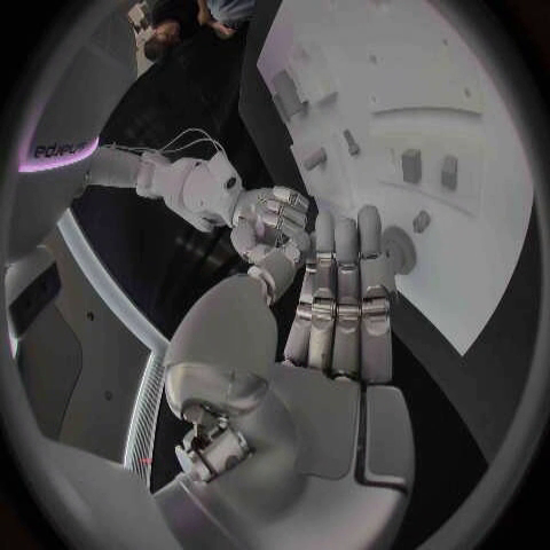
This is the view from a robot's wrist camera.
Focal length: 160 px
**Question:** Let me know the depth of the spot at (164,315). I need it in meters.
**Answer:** 1.543

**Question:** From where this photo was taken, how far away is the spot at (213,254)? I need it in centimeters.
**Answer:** 138.8

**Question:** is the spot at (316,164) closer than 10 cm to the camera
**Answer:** Nope.

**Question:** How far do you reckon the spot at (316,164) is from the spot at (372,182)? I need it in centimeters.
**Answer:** 9.2

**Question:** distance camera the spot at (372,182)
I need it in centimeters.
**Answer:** 17.2

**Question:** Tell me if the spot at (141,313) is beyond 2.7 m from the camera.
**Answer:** Nope.

